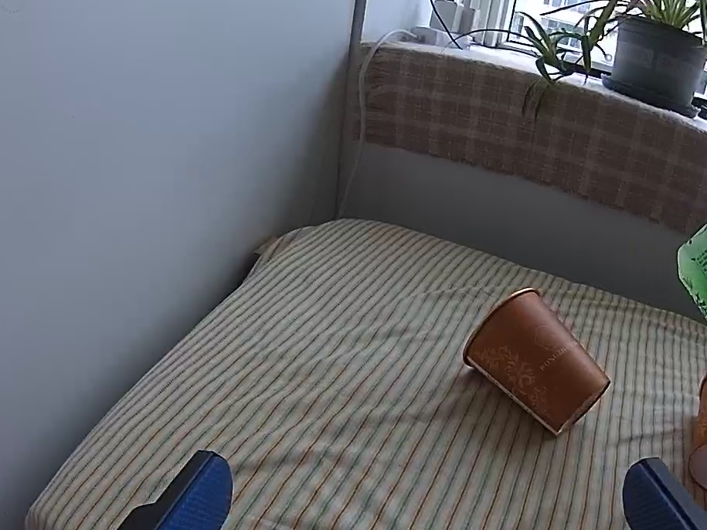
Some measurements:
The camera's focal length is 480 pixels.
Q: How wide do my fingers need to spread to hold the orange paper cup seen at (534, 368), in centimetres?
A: 5.9
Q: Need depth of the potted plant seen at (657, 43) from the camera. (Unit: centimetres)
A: 48.1
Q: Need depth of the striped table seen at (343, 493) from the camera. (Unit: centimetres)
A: 25.0
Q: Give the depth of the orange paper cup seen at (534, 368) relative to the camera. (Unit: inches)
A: 11.5
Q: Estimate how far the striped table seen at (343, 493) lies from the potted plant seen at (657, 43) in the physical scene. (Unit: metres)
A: 0.619
